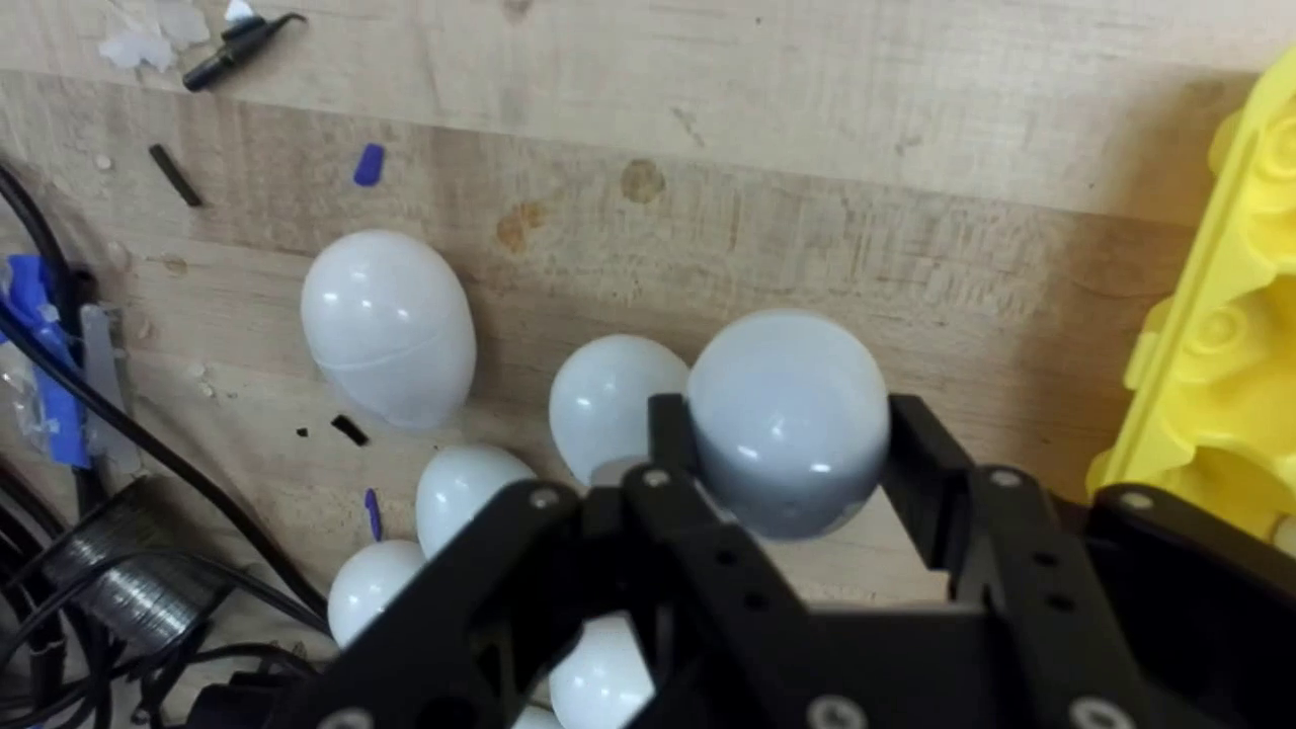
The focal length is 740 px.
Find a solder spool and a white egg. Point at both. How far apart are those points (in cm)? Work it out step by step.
Solder spool: pixel (137, 573), depth ≈ 27.0 cm
White egg: pixel (795, 420), depth ≈ 14.5 cm
Gap in the image plane ≈ 22.5 cm
Depth gap = 27.0 − 14.5 = 12.5 cm
Total distance = √(gap in the image plane² + depth gap²) = √(22.5² + 12.5²) = 25.7 cm
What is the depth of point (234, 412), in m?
0.28
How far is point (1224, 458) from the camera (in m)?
0.20
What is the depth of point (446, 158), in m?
0.22
